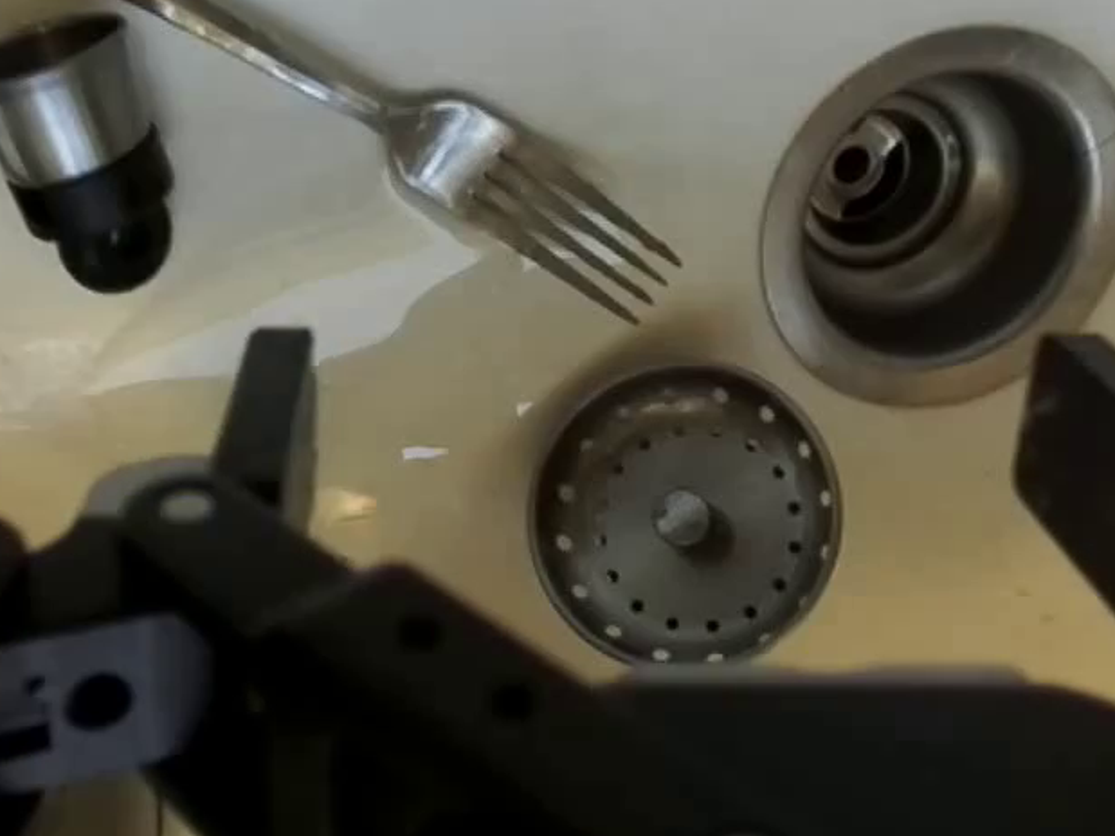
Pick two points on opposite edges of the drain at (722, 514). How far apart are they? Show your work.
Real span: about 7.9 cm
Endpoints: (532, 514), (838, 514)
Span in the image = 838 - 532 = 306 px
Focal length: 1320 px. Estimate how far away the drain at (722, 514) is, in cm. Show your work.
Distance from the camera = focal length * real span / span in the image = 1320 * 7.9 / 306 = 34.1 cm
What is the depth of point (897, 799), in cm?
8.4
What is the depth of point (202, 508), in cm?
11.4
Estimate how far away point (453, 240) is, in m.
0.340
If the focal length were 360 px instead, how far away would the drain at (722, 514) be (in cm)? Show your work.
Distance from the camera = focal length * real span / span in the image = 360 * 7.9 / 306 = 9.3 cm
